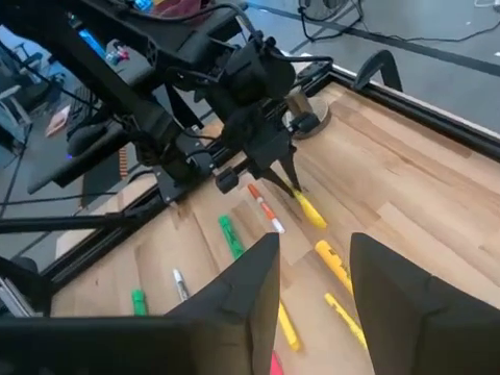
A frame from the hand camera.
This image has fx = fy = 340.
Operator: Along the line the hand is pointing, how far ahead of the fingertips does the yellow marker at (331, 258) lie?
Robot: Approximately 277 mm
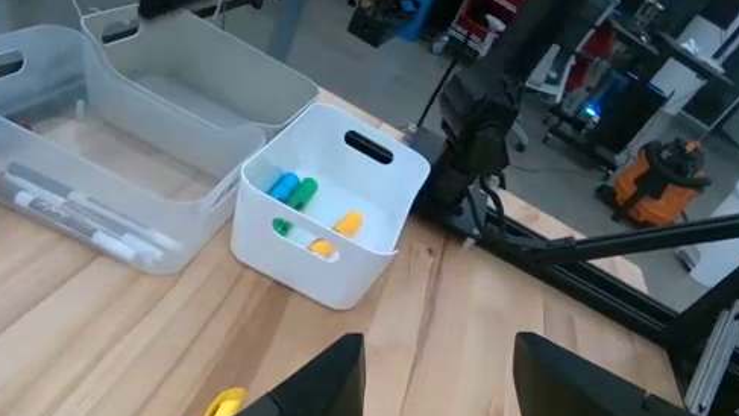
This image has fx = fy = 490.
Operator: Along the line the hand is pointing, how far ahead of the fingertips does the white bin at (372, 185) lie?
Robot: Approximately 440 mm
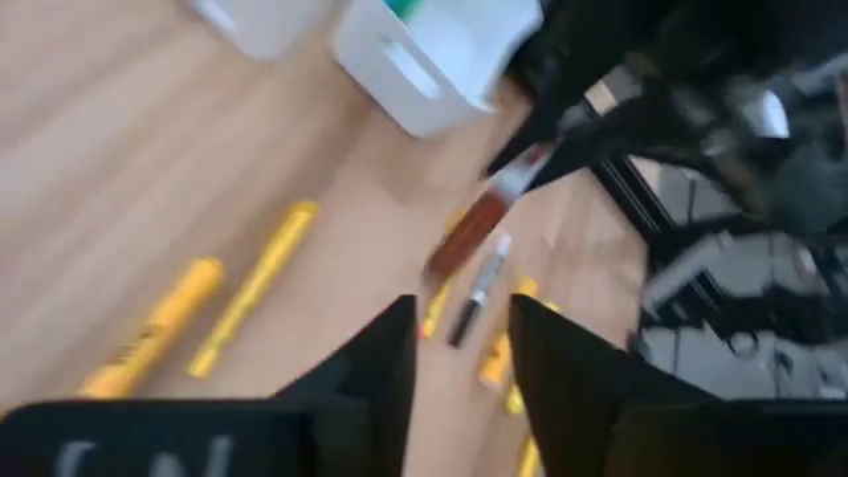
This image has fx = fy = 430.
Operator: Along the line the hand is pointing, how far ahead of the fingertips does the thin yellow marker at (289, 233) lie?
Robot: Approximately 182 mm
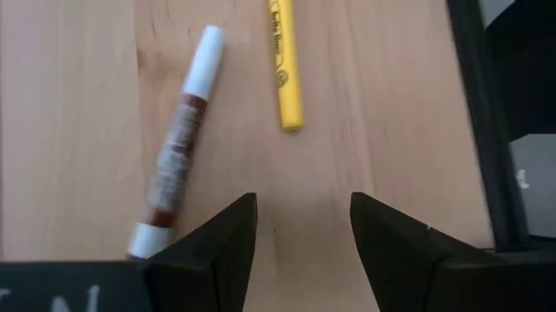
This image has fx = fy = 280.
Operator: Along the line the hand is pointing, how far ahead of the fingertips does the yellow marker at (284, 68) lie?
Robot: Approximately 27 mm
